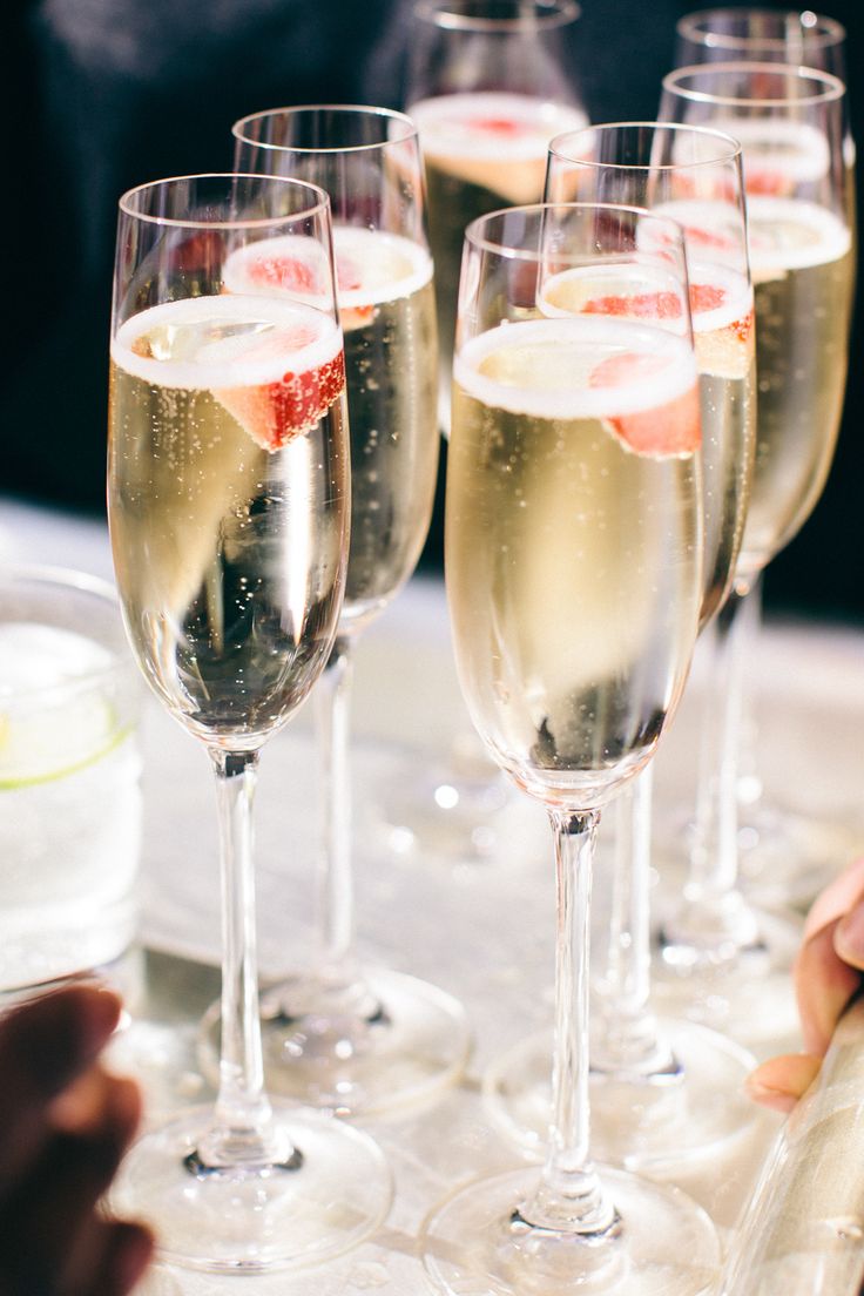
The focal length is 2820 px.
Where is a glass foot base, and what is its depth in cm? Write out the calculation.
Pixel: (257, 1197)
Edges: (109, 1200), (391, 1193)
Apparent size = √((391 - 109)² + (1200 - 1193)²) = 282 px
Physical size ≈ 6.0 cm
Depth = focal length · physical size / apparent size = 2820 · 6.0 / 282 = 60.0 cm
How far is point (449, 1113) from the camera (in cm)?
63.4
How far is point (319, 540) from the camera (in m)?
0.56
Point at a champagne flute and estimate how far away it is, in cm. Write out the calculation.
Pixel: (233, 649)
Edges: (216, 175), (255, 1263)
Apparent size = √((255 - 216)² + (1263 - 175)²) = 1089 px
Physical size ≈ 21.4 cm
Depth = focal length · physical size / apparent size = 2820 · 21.4 / 1089 = 55.4 cm
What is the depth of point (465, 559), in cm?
54.0
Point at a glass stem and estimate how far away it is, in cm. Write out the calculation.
Pixel: (572, 1059)
Edges: (567, 1230), (575, 814)
Apparent size = √((575 - 567)² + (1230 - 814)²) = 416 px
Physical size ≈ 8.6 cm
Depth = focal length · physical size / apparent size = 2820 · 8.6 / 416 = 58.3 cm
